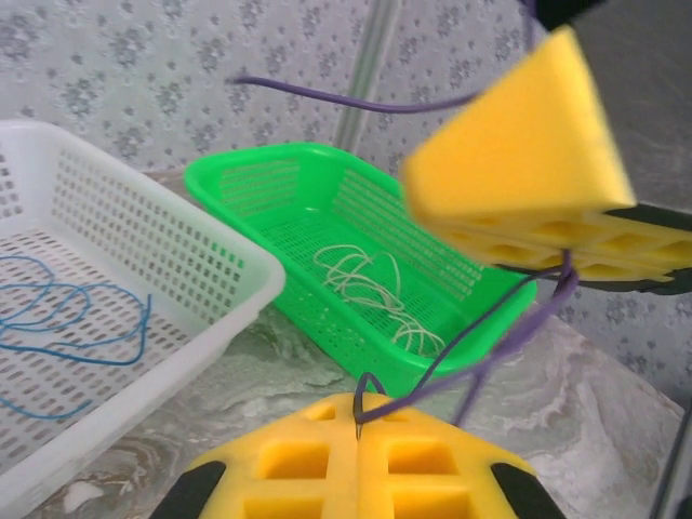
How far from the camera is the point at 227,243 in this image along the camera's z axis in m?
0.374

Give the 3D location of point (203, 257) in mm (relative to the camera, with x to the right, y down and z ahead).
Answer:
(-135, -2, 388)

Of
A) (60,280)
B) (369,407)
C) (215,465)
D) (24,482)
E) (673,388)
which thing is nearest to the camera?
(215,465)

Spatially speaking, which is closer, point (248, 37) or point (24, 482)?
point (24, 482)

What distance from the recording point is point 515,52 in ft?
2.083

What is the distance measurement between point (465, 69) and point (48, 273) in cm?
65.0

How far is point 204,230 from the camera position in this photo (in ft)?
1.250

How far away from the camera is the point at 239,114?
703 mm

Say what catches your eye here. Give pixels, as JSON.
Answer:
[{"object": "white cables", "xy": [363, 277]}]

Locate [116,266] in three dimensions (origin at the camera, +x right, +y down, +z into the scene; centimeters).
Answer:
(-24.2, 0.7, 43.4)

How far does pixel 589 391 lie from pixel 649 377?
182mm

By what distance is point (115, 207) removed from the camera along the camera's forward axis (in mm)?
422

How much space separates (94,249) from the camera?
443 millimetres

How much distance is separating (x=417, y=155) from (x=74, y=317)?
0.398 meters

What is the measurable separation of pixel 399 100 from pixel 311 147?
27.8 cm

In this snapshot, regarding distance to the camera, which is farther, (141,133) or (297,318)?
(141,133)

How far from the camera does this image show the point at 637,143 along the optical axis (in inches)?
2.80

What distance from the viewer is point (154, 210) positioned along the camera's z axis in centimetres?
40.2
